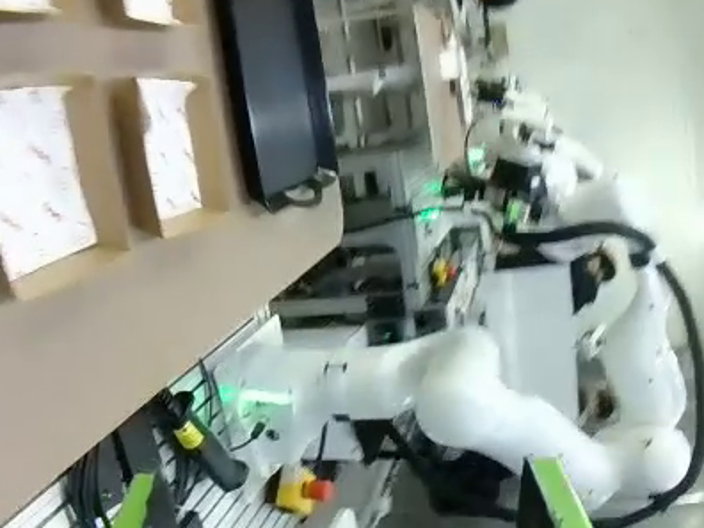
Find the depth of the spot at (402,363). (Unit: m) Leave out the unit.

0.942

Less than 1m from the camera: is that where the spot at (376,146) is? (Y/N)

N

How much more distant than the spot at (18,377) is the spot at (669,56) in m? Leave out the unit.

3.669

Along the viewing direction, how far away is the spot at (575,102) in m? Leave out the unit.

4.415

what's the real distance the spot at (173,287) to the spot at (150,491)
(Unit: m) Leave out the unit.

0.487

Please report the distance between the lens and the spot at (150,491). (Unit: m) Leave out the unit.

0.125

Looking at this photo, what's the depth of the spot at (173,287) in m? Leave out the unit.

0.594

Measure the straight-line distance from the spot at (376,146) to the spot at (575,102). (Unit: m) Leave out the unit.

2.578

